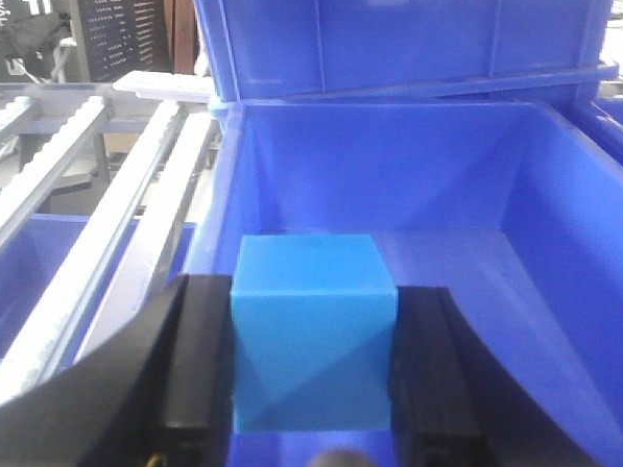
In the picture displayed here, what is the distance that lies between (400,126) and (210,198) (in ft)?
0.90

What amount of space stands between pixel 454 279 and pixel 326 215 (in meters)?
0.17

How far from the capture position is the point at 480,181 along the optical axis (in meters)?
0.62

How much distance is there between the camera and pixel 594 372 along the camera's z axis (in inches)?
18.46

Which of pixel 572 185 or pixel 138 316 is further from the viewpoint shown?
pixel 572 185

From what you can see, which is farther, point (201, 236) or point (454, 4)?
point (454, 4)

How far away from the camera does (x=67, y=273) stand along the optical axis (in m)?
0.58

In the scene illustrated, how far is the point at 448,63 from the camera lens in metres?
0.57

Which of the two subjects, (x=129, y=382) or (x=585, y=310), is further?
(x=585, y=310)

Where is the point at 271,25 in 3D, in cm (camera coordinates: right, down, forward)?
(-4.1, -21.8, 53.0)

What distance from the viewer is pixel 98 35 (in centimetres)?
194.8

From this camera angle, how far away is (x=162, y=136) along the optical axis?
2.828ft

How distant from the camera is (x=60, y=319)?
530 millimetres

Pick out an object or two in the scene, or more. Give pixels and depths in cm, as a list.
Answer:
- blue block (311, 334): 10.9 cm
- blue bin (478, 187): 62.2 cm

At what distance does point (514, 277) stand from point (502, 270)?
0.052 feet

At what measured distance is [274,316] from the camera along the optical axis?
10.7cm

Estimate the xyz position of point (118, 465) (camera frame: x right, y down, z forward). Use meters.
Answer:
(-0.025, 0.030, 0.069)

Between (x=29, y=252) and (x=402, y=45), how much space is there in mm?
796
